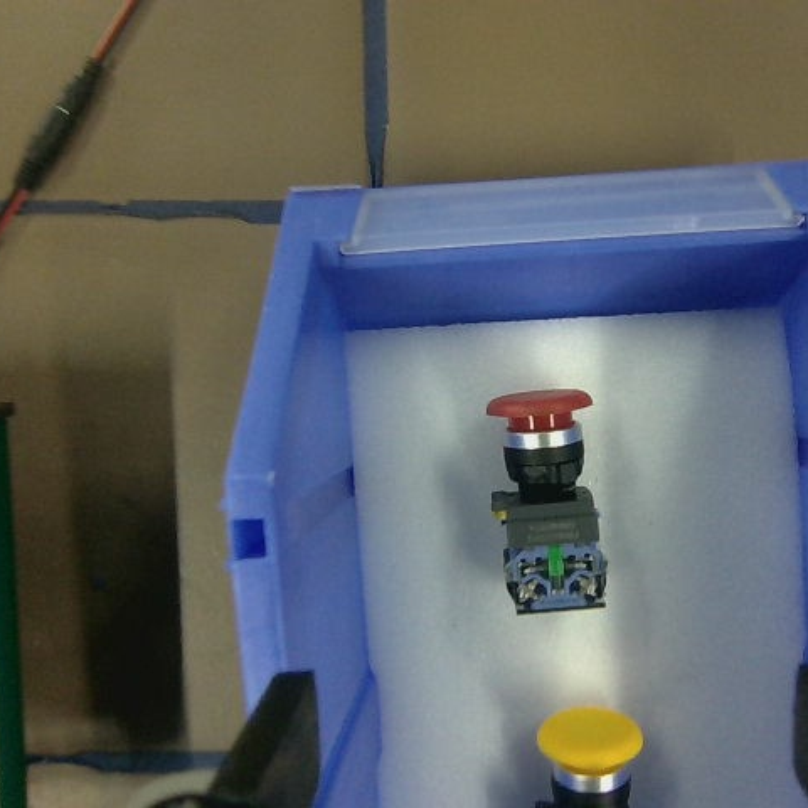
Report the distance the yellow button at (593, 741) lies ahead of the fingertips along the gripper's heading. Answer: 12.6 centimeters
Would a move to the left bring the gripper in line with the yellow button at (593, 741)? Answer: No
